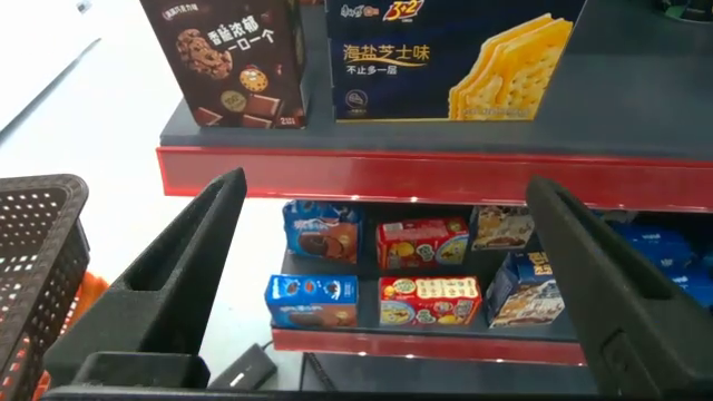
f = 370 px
Question: So how far is the surface at (348, 110) from the surface at (521, 159) (centimetres)? Digits only.
Answer: 13.6

Question: So how far is the surface at (410, 55) from the surface at (272, 75) (centimetres)? Digits only.
Answer: 9.7

Question: So how far is the surface at (513, 225) from the surface at (662, 378) (centimetres)? Digits only.
Answer: 57.6

Question: Depth estimate for the surface at (443, 116), please. Use centimetres. Digits only.
Answer: 28.5

Question: Let me know the depth of the surface at (513, 225). Use centimetres. Digits only.
Answer: 60.7

Question: Tell me the distance between the camera and the surface at (662, 378). Use centimetres. Digits only.
Answer: 6.9

